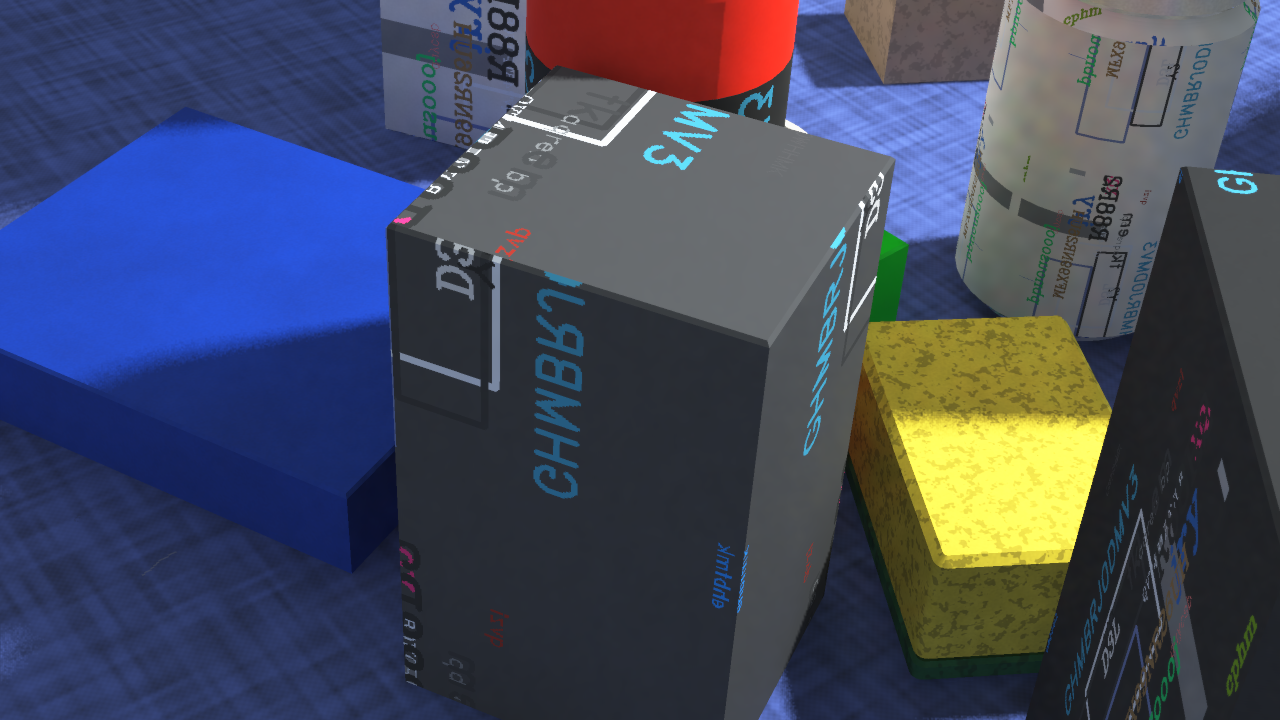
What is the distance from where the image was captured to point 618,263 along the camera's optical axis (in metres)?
0.315

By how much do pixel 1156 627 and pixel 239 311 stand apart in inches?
10.23

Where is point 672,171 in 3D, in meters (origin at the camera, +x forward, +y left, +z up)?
(0.340, -0.006, 0.036)

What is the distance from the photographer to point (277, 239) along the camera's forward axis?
485 mm

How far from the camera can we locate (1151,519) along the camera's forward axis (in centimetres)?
29.6

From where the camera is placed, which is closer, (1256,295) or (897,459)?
(1256,295)

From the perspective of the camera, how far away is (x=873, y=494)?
17.00 inches

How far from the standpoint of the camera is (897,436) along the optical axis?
0.414 m

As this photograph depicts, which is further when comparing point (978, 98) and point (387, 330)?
point (978, 98)

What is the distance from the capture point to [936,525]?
0.390m

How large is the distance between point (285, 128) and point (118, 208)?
9.7 centimetres

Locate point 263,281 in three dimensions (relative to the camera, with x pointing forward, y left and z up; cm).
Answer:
(47.0, 9.9, 2.1)

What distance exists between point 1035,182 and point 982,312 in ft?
0.171

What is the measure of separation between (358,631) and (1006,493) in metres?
0.150

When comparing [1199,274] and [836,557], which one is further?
[836,557]

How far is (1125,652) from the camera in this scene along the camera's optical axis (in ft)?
0.999

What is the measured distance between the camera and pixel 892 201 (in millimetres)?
563
